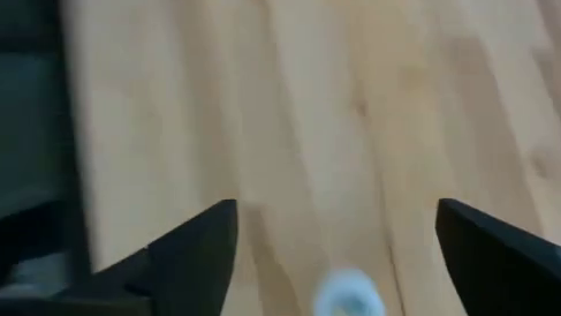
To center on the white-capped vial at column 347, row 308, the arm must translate right.
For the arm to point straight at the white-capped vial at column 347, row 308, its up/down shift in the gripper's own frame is 0.109 metres down.
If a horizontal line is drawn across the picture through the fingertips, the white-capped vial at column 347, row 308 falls below it.
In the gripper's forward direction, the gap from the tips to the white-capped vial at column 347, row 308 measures 0.083 metres.
